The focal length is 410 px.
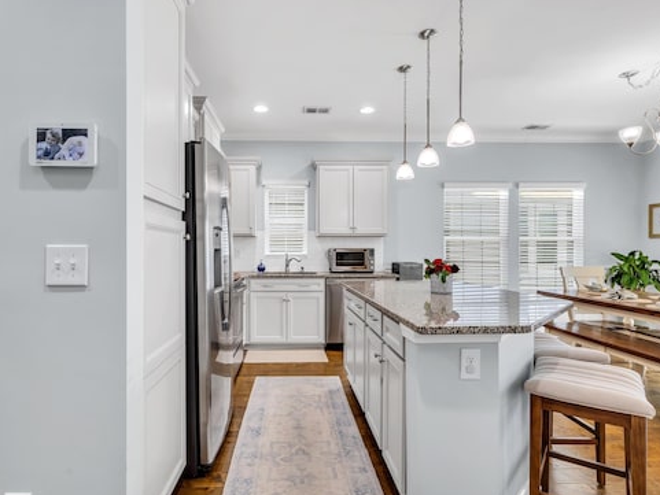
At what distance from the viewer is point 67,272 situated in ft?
4.03

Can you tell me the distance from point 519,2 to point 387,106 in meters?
1.99

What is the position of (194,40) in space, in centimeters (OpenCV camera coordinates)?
(-106, -160, 310)

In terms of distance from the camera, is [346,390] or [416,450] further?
[346,390]

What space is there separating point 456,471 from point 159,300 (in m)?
1.42

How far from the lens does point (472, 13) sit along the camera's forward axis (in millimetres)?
2942

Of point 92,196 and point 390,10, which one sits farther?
point 390,10

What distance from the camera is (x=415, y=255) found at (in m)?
5.95

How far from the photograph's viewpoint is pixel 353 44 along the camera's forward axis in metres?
3.30

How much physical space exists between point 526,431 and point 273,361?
301cm

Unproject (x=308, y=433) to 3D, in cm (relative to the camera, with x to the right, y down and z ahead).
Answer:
(-15, 125, 270)

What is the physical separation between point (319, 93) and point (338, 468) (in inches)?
138

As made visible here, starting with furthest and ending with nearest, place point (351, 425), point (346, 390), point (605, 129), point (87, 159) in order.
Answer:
point (605, 129), point (346, 390), point (351, 425), point (87, 159)

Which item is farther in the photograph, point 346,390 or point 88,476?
point 346,390

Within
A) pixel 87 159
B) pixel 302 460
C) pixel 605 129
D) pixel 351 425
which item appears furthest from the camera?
pixel 605 129

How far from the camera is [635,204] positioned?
250 inches

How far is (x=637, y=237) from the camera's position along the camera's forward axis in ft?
20.7

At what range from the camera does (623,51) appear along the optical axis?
3.64m

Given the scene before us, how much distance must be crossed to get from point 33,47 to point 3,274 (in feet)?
2.41

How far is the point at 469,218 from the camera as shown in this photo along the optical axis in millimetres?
6093

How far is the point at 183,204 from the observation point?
2.08 metres

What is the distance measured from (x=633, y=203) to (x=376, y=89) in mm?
4515

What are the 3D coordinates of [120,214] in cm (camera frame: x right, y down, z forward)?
(-68, -11, 126)
